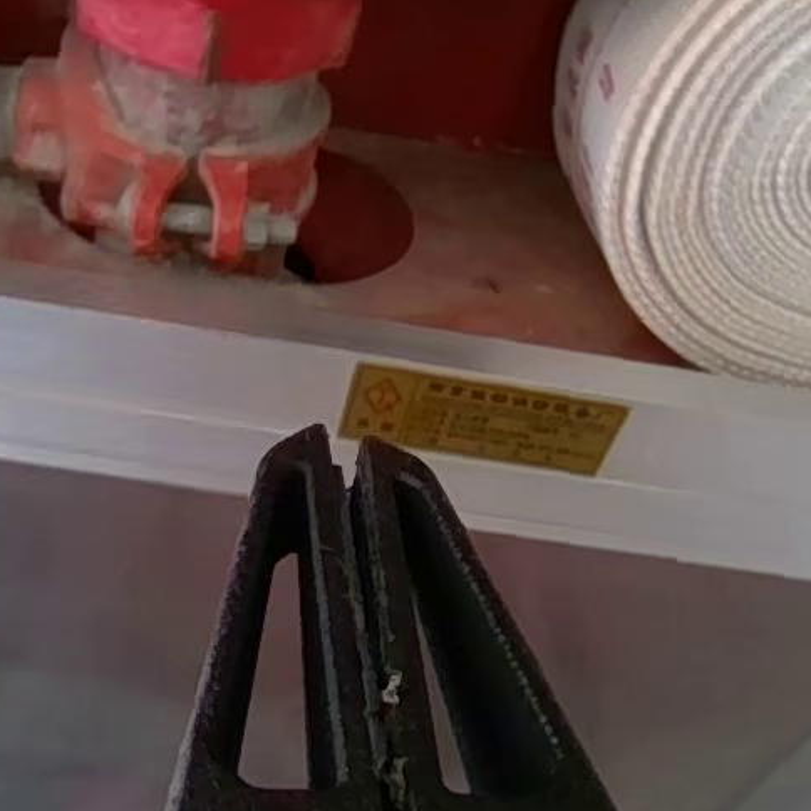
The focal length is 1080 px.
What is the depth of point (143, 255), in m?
0.381
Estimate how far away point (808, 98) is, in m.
0.323
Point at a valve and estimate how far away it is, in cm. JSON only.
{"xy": [196, 44], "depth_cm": 32.9}
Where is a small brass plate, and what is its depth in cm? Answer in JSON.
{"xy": [481, 416], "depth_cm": 37.0}
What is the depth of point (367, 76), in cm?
46.2
